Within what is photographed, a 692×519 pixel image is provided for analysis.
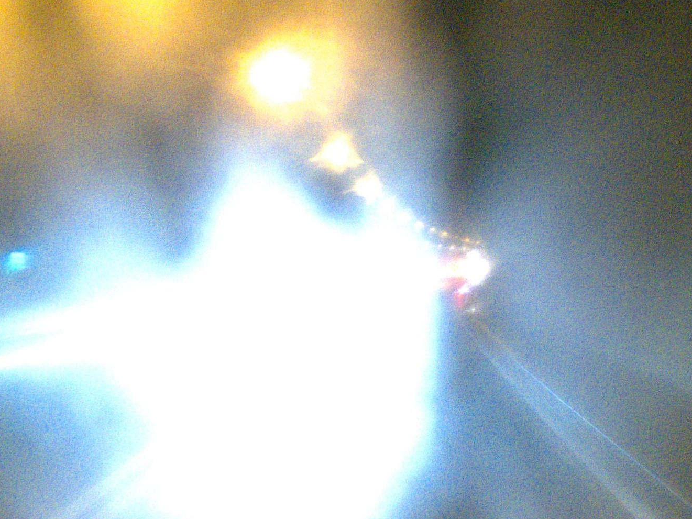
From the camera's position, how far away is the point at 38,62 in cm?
1484

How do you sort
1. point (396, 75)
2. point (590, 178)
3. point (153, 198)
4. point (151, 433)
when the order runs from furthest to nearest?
point (153, 198) > point (396, 75) > point (590, 178) > point (151, 433)

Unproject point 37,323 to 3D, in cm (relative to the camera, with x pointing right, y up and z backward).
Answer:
(-587, -116, -1665)

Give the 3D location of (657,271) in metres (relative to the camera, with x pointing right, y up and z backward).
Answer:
(4.01, -0.15, -10.65)

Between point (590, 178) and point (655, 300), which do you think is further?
point (590, 178)

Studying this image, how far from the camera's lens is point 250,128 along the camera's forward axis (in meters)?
22.5

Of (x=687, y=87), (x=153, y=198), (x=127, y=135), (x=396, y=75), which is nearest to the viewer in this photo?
(x=687, y=87)

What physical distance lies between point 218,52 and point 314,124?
6.24 metres

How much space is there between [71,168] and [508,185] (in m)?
13.6

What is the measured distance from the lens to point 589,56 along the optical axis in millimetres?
12224

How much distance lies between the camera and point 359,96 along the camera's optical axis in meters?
18.5

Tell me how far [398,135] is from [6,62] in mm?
12090

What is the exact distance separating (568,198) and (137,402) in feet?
33.1

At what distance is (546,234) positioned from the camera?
20.0 meters

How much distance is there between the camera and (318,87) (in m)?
17.6

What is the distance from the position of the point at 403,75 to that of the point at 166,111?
20.0 ft

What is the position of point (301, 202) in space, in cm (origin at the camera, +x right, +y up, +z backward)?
(-226, 283, -4426)

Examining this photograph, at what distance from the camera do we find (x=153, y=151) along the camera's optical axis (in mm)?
22549

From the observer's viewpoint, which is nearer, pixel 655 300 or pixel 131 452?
pixel 131 452

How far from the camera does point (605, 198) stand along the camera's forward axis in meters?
13.6

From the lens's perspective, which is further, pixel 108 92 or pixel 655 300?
pixel 108 92

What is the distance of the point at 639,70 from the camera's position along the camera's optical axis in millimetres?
10468

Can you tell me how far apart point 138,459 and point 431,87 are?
12038mm
